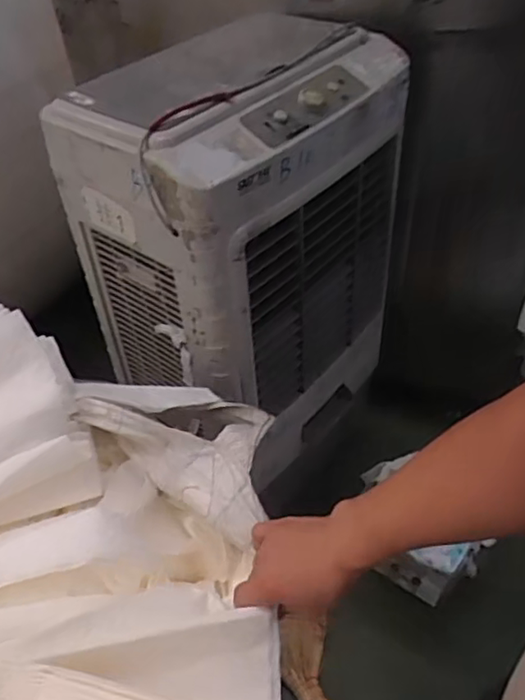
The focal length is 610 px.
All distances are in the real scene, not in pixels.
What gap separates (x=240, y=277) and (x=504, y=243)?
112.6 cm

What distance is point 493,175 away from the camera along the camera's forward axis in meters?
1.59

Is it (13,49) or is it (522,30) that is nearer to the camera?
(522,30)

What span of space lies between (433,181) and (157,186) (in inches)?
38.59

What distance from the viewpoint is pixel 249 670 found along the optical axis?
0.61 meters

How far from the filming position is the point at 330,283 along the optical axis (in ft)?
3.96

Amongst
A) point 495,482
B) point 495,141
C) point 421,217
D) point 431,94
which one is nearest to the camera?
point 495,482

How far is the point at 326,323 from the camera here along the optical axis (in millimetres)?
1261

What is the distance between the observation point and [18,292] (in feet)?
5.74

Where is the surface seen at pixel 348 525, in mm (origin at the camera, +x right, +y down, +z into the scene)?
(79, 163, 574)

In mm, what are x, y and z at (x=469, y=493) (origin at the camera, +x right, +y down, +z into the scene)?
(173, 120, 520)

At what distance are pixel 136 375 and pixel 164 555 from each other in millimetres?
590

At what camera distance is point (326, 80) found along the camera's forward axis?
1009 mm

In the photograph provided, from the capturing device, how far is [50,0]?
1.34m

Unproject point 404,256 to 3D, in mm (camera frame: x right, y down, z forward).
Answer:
(414, -275, 1794)

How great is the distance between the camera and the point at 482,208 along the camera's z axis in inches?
66.49

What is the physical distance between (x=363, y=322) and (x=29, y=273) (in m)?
0.98

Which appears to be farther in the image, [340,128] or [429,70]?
[429,70]

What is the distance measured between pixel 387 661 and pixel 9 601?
101.5cm

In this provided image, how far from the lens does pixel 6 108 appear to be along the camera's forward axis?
1398mm

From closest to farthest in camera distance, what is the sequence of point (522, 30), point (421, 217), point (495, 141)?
point (522, 30) < point (495, 141) < point (421, 217)

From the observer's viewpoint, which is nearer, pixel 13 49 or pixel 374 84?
pixel 374 84
